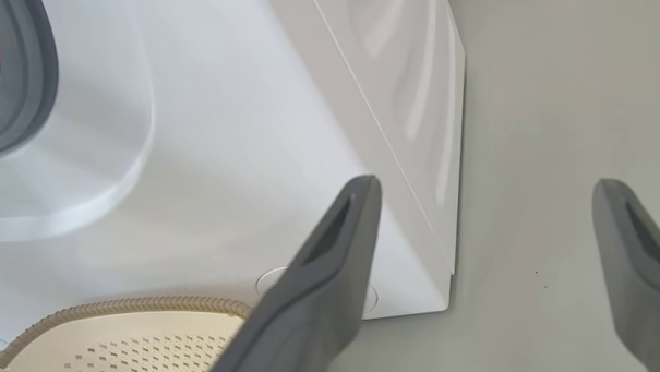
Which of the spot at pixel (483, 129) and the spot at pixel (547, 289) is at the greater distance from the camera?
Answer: The spot at pixel (483, 129), it's more distant.
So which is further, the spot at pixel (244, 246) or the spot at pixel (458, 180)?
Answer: Probably the spot at pixel (458, 180).
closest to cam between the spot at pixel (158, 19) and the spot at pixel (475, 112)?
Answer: That's the spot at pixel (158, 19).
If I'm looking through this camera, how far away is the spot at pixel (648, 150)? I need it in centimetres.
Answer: Depth: 51.4 centimetres.
